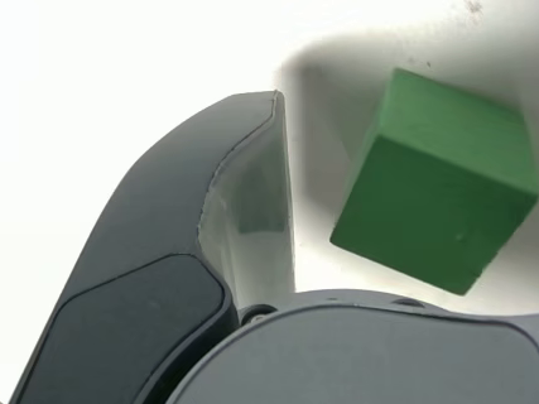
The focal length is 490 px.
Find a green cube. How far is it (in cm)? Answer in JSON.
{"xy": [441, 181], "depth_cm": 11.7}
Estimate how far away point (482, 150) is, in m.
0.121
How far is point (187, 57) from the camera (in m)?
0.167
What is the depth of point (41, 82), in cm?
19.4
